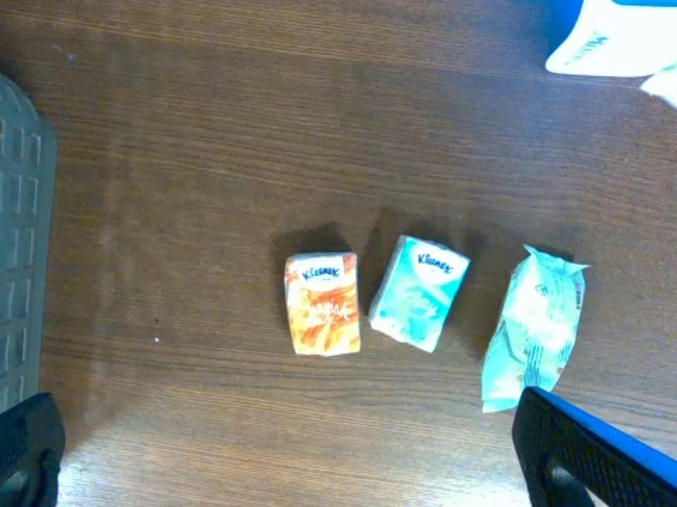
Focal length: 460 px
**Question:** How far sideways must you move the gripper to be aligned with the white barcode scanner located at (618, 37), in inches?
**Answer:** Best guess: 8.6 in right.

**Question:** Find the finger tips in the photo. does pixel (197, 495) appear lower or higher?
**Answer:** In the photo, pixel (197, 495) appears lower than the finger tips.

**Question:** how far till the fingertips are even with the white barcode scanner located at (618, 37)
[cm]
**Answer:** Still 26.7 cm.

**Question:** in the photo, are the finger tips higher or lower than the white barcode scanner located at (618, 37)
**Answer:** The finger tips are lower in the photo.

